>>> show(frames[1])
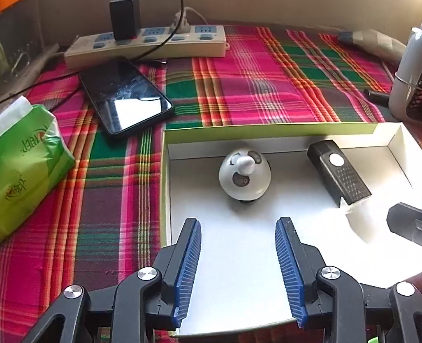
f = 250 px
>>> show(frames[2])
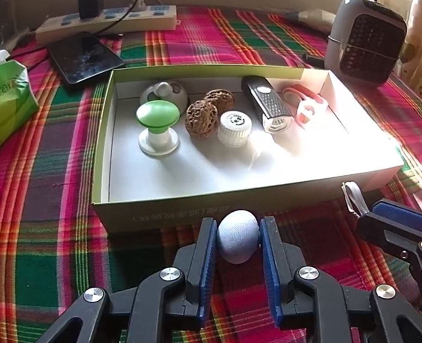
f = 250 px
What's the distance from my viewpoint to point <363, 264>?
6.1 inches
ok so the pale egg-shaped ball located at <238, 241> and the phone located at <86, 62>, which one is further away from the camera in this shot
The phone
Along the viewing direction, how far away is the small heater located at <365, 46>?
10.5 inches
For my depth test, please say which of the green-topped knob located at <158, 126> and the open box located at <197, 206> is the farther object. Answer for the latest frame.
The green-topped knob
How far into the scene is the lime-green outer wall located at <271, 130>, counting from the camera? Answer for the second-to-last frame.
7.9 inches
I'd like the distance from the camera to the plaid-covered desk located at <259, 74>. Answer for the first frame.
12.5 inches
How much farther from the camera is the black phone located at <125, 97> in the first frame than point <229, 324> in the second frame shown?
5.3 inches
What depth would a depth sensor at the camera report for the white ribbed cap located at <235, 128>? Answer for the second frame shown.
7.9 inches
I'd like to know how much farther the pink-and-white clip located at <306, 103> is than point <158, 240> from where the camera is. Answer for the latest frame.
3.1 inches
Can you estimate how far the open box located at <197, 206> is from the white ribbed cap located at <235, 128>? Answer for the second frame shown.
3.2 inches
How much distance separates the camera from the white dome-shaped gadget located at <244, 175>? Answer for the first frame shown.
7.3 inches
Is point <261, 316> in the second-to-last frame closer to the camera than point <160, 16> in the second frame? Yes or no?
Yes
